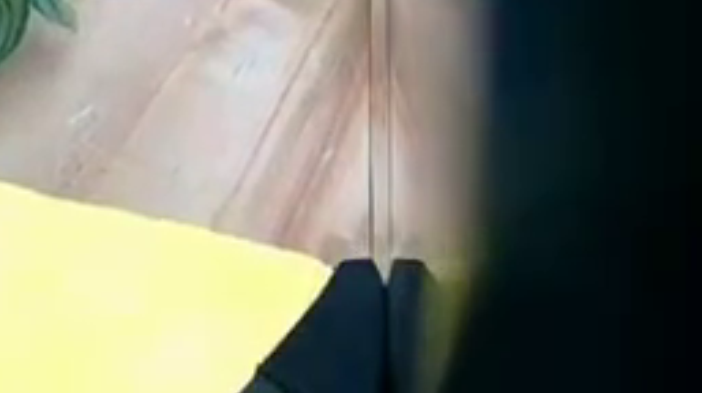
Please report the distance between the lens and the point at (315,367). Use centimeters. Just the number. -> 7.7
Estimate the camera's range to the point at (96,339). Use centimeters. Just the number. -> 32.1
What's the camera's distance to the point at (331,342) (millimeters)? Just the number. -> 82
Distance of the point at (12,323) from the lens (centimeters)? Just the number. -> 31.8
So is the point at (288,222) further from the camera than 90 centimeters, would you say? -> No
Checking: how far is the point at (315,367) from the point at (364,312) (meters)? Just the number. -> 0.014
